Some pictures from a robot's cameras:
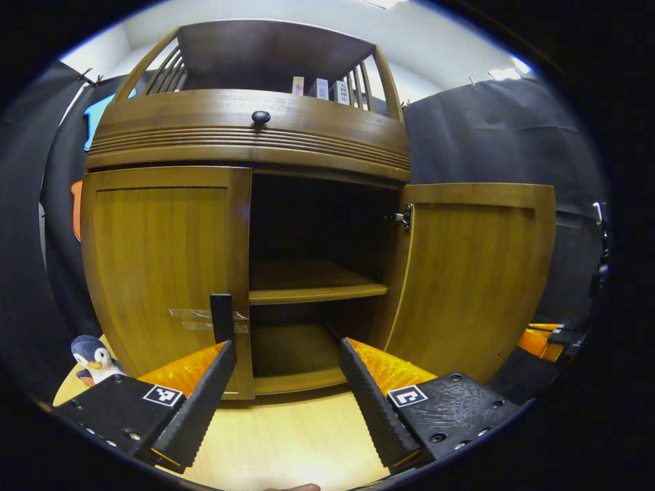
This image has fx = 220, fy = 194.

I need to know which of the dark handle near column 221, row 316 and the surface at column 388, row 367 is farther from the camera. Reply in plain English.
Depth comparison of the dark handle near column 221, row 316 and the surface at column 388, row 367: the farther is the dark handle near column 221, row 316.

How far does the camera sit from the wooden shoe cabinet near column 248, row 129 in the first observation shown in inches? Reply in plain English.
The wooden shoe cabinet near column 248, row 129 in the first observation shown lies at roughly 9.9 inches from the camera.

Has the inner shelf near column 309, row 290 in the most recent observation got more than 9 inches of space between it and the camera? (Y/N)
Y

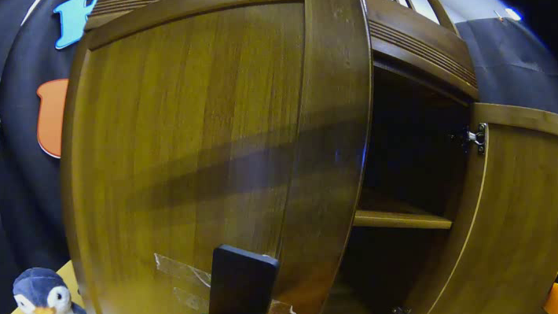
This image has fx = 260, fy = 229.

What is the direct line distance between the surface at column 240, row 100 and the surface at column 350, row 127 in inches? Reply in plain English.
The distance from the surface at column 240, row 100 to the surface at column 350, row 127 is 2.4 inches.

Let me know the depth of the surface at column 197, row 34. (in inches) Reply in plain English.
Looking through the camera, the surface at column 197, row 34 is about 5.4 inches away.

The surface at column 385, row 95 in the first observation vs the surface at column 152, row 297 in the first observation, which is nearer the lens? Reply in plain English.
Of the surface at column 385, row 95 in the first observation and the surface at column 152, row 297 in the first observation, the one in front from the camera's view is the surface at column 152, row 297 in the first observation.

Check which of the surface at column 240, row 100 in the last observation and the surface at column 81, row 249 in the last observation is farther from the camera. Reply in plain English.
Measured from the camera, the farther of the surface at column 240, row 100 in the last observation and the surface at column 81, row 249 in the last observation is the surface at column 81, row 249 in the last observation.

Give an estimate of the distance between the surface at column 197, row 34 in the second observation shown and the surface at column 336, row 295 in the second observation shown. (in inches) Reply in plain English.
Going straight from the surface at column 197, row 34 in the second observation shown to the surface at column 336, row 295 in the second observation shown covers 22.5 inches.

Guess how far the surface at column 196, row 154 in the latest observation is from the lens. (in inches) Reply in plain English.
Measured from the camera, the surface at column 196, row 154 in the latest observation is 5.5 inches away.

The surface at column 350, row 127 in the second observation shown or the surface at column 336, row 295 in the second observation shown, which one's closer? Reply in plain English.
Of the two, the surface at column 336, row 295 in the second observation shown and the surface at column 350, row 127 in the second observation shown, the one nearest the camera is the surface at column 350, row 127 in the second observation shown.

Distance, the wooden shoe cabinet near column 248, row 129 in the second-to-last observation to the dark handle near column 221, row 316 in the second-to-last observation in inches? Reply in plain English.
The distance of the wooden shoe cabinet near column 248, row 129 in the second-to-last observation from the dark handle near column 221, row 316 in the second-to-last observation is about 11.8 inches.

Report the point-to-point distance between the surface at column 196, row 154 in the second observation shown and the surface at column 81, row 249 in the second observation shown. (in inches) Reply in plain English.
The surface at column 196, row 154 in the second observation shown and the surface at column 81, row 249 in the second observation shown are 7.6 inches apart.

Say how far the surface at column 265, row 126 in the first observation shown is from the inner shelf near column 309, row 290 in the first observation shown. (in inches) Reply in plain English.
From the surface at column 265, row 126 in the first observation shown to the inner shelf near column 309, row 290 in the first observation shown it is 11.5 inches.

